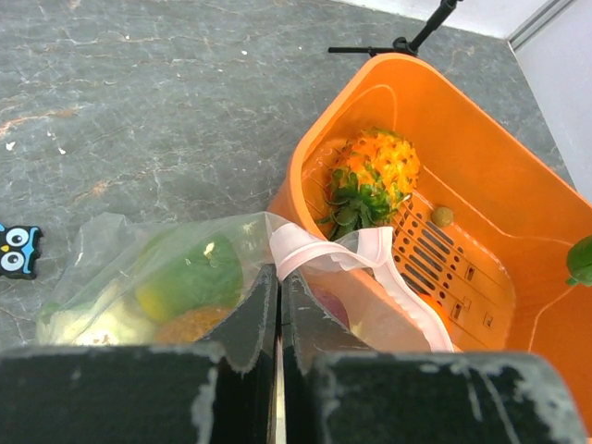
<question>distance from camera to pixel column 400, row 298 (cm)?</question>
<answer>around 20.6 cm</answer>
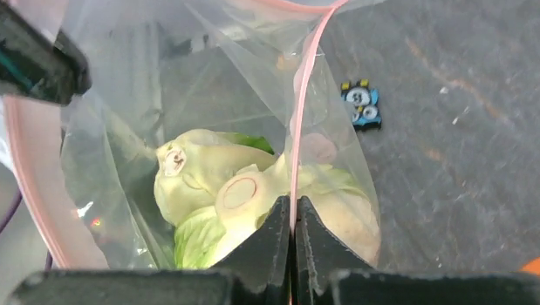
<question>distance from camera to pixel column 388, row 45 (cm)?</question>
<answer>around 53.1 cm</answer>
